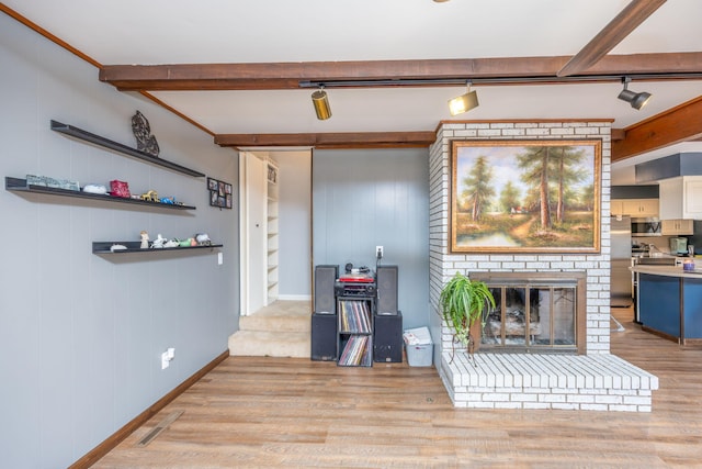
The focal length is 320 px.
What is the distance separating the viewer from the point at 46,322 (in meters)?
1.60

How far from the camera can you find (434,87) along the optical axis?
216 centimetres

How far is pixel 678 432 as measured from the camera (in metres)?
2.13

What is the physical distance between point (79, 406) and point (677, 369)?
488 centimetres

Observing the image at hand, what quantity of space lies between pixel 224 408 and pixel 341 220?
2.11 m

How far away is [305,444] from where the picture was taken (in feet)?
6.68

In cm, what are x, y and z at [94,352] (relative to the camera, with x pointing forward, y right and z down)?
(187, -152, 69)

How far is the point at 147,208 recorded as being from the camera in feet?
7.44

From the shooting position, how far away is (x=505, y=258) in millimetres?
2895

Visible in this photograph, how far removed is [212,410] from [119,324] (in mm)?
949

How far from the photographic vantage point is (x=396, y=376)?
2980mm

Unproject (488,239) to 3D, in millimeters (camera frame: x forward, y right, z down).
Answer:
(2891, 1260, 50)

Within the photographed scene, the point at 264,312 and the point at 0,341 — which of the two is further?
the point at 264,312

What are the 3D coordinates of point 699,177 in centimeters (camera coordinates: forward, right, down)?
(456, 503, -82)

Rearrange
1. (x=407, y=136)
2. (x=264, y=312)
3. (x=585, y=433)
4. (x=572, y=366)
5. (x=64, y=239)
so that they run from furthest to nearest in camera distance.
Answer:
(x=264, y=312), (x=407, y=136), (x=572, y=366), (x=585, y=433), (x=64, y=239)

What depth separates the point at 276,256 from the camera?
4.70 metres

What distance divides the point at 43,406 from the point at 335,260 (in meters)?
2.54

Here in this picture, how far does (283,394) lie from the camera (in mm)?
2637

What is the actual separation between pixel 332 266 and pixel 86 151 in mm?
2212

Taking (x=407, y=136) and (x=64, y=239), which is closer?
(x=64, y=239)

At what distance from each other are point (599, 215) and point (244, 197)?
11.9 ft

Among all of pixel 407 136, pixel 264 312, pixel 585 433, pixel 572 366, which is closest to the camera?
pixel 585 433
